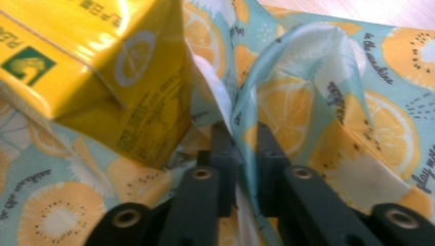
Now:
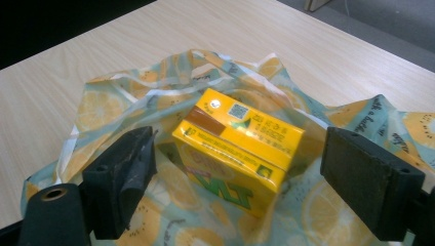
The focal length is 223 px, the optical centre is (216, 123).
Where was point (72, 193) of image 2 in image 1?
on the gripper
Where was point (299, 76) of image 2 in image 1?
out of view
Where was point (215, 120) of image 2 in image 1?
out of view
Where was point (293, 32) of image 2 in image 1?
out of view
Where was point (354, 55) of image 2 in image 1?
out of view
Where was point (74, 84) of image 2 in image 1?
out of view
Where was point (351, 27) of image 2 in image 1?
out of view
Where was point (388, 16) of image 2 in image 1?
out of view
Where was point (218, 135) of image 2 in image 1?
out of view
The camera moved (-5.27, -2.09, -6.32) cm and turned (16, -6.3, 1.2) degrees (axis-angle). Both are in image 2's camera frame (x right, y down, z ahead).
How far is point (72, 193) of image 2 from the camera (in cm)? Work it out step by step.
Match in image 1: it moves with the camera, so can't triangulate
Depth by eye ≈ 6.1 cm
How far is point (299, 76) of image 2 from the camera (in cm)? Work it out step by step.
Match in image 1: out of view, so can't triangulate
Depth by eye ≈ 29.2 cm
